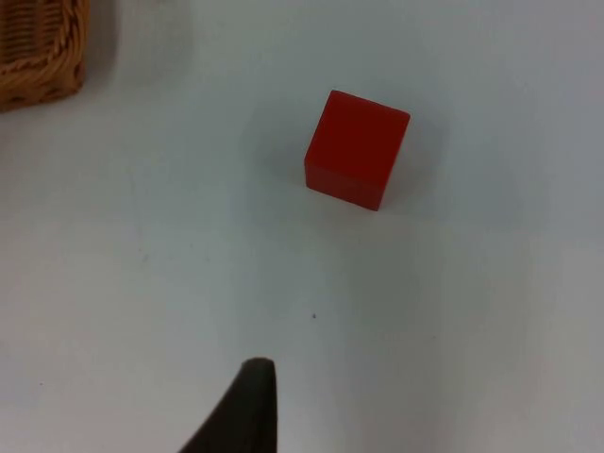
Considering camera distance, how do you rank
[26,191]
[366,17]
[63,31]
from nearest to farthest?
[63,31], [26,191], [366,17]

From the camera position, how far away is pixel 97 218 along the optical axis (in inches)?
14.76

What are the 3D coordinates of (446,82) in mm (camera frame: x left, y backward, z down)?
(-99, -394, -109)

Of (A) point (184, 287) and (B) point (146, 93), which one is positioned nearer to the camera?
(A) point (184, 287)

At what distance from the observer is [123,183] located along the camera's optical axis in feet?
1.250

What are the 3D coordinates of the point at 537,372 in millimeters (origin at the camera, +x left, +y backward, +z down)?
(-139, -341, 76)

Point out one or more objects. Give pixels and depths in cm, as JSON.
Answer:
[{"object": "red cube", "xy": [357, 148], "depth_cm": 33.0}]

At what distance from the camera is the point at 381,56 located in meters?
0.401

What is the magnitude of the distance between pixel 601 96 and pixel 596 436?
0.218 meters

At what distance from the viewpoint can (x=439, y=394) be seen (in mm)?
339

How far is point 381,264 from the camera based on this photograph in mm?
361

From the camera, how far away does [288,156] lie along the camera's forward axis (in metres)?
0.383

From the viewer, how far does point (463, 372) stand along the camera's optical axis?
342mm

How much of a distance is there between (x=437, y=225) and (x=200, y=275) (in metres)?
0.154

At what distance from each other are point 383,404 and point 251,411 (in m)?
0.262

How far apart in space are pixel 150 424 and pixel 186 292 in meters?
0.080

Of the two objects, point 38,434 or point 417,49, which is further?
point 417,49

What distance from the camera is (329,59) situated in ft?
1.315
